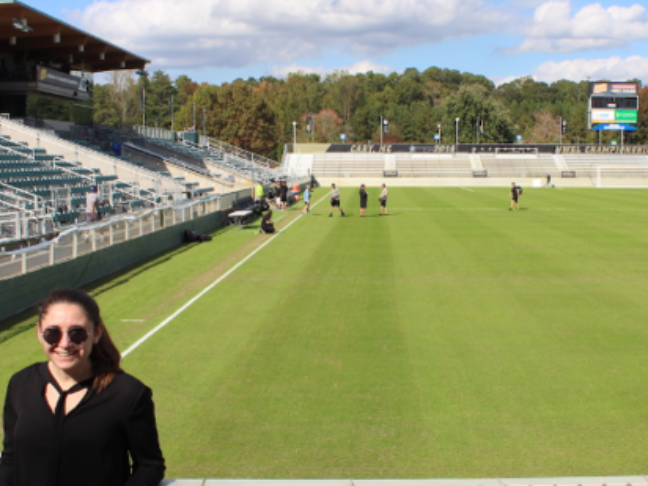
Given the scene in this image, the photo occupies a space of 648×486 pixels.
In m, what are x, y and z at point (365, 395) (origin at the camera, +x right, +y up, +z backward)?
(0.53, -1.92, -9.96)

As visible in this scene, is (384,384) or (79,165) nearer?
(384,384)

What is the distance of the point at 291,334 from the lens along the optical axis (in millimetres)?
13582

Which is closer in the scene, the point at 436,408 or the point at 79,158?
the point at 436,408

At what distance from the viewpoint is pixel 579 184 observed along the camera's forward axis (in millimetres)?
76655

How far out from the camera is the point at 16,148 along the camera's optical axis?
35.7 metres

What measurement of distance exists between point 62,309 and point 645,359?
412 inches

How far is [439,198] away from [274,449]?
45.4 m

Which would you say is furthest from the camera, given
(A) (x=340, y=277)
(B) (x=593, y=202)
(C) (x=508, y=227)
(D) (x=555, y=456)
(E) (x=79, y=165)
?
(B) (x=593, y=202)

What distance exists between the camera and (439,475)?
7166 millimetres

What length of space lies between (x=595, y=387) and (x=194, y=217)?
23377 millimetres

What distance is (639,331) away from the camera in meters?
13.6

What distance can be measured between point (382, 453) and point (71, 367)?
208 inches

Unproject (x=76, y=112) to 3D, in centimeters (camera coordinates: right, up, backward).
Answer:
(-1739, 916, -5632)

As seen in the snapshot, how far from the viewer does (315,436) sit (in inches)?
331

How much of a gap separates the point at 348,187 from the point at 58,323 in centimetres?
6911

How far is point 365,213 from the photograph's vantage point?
40518 millimetres

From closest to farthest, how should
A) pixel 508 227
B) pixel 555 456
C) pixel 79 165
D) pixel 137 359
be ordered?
pixel 555 456, pixel 137 359, pixel 508 227, pixel 79 165

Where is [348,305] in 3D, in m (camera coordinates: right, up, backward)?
(0.50, -1.28, -16.10)

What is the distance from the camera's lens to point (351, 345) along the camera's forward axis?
12764 millimetres

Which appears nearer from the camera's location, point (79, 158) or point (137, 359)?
point (137, 359)

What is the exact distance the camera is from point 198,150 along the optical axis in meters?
69.6

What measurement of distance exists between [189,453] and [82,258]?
11899 mm
